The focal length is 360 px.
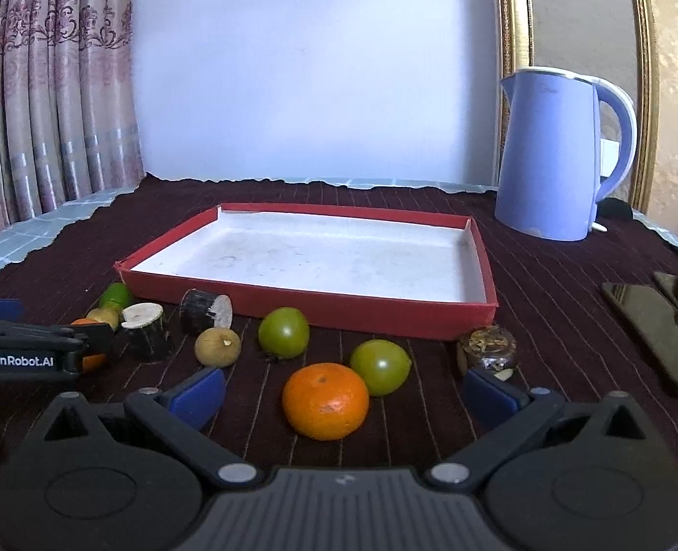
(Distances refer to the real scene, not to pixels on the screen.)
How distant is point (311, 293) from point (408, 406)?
3.97 inches

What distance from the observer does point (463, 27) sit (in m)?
0.720

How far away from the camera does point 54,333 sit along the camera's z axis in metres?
0.138

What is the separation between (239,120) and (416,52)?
0.560 m

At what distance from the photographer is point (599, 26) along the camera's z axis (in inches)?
20.41

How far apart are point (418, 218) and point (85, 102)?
1.225 metres

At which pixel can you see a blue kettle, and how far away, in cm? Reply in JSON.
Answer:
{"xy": [558, 159], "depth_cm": 39.6}

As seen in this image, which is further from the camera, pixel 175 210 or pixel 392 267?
pixel 175 210

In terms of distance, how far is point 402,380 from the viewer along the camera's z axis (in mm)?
198

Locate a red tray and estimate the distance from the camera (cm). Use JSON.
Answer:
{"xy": [317, 308], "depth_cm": 25.4}

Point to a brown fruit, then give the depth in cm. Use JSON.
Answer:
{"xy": [218, 345], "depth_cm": 21.8}

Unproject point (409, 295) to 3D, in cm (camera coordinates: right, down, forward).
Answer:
(5.9, 1.7, 30.3)

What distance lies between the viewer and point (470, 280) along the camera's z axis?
12.40 inches

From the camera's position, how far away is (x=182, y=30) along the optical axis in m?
0.925

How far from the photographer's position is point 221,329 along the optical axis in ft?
0.750

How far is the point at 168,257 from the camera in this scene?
365mm

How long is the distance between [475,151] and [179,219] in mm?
725

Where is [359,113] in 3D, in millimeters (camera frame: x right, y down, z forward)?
(55, -437, 909)

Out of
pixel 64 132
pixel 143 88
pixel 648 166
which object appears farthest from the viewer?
pixel 143 88

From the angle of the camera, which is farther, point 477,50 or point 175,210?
point 477,50
